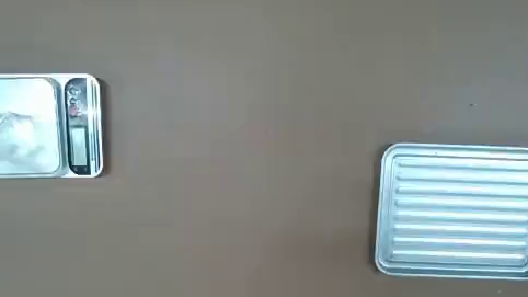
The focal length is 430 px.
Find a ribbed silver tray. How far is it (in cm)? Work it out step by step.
Pixel: (465, 210)
Edges: (463, 276), (468, 146)
Size in pixels = √((468 − 463)² + (276 − 146)²) = 130 px
Real size ≈ 19.7 cm
Distance from the camera = focal length × real size ÷ size in pixels = 430 × 19.7 ÷ 130 = 65.2 cm
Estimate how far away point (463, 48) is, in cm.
60.3
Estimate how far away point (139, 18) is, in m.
0.61
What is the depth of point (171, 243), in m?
0.65
